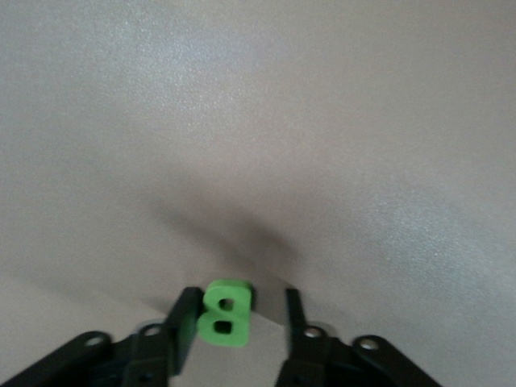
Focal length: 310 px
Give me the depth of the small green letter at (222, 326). about 15.3 cm
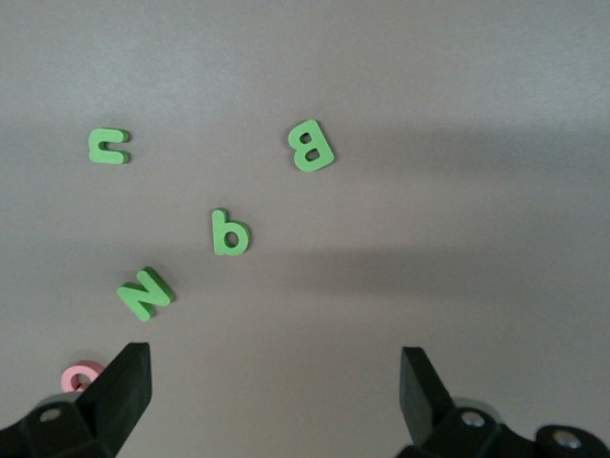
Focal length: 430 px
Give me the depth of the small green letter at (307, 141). about 28.5 cm
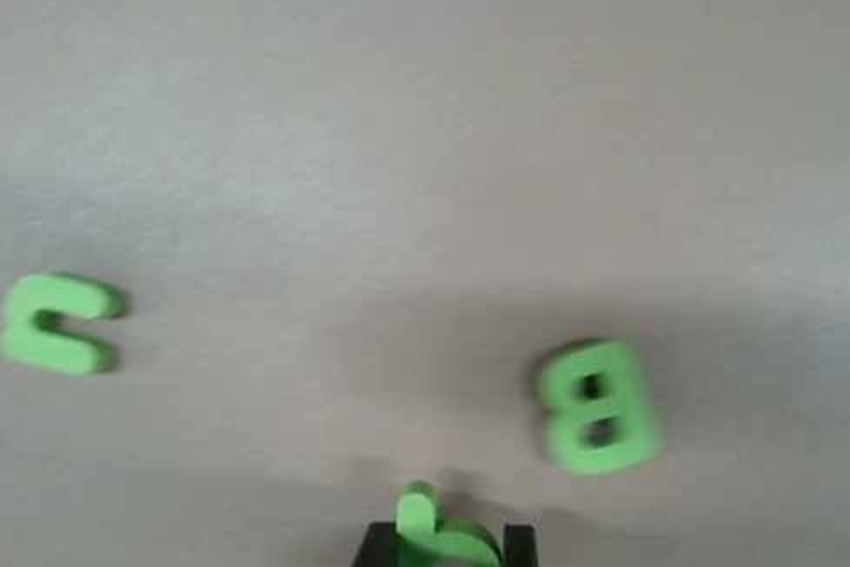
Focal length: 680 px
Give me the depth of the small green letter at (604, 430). about 17.3 cm
